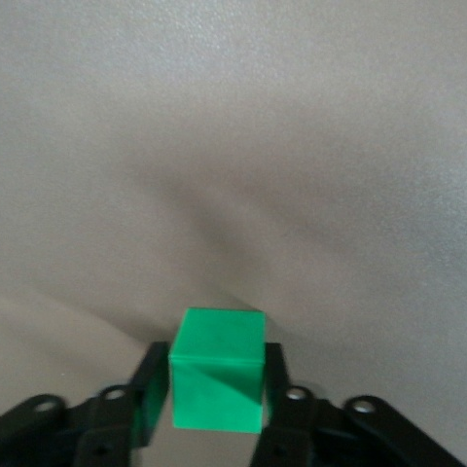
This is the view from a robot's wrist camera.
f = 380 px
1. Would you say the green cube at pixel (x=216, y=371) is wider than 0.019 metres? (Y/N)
Y
